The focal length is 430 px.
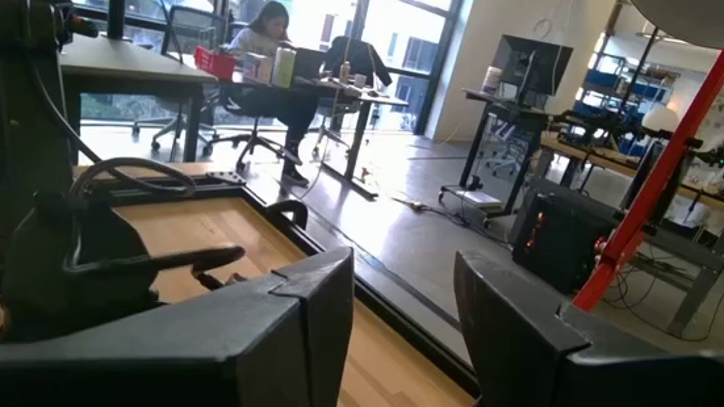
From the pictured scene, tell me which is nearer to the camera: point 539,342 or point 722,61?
point 539,342

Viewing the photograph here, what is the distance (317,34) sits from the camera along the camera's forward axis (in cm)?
399.9

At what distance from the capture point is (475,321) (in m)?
0.090

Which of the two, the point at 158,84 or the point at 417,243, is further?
the point at 417,243

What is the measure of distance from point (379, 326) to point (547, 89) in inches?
118.70

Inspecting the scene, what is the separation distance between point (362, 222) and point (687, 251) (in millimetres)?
2055

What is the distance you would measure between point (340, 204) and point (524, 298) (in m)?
3.155

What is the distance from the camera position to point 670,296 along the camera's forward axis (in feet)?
9.745

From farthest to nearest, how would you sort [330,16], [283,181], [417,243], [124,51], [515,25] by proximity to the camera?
[515,25]
[330,16]
[283,181]
[417,243]
[124,51]

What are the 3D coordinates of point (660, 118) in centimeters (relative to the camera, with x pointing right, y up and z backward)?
(198.4, 56.4, -276.4)

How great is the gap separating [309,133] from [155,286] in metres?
3.239

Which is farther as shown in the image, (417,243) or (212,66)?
(417,243)

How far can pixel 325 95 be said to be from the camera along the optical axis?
2.860 m

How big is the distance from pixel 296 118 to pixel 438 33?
111.34 inches

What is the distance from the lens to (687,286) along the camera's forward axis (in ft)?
8.763

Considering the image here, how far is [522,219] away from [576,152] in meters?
0.601

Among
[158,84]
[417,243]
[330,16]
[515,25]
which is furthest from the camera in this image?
[515,25]

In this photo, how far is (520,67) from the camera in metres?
3.197

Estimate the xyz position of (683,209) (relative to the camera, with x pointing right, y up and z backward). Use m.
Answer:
(2.299, -0.042, -2.981)

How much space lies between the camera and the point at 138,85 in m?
1.062

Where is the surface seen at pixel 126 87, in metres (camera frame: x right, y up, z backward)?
(-0.579, 0.287, -1.045)

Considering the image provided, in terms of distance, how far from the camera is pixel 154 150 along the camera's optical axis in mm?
3063

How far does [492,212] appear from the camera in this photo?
348.7 cm
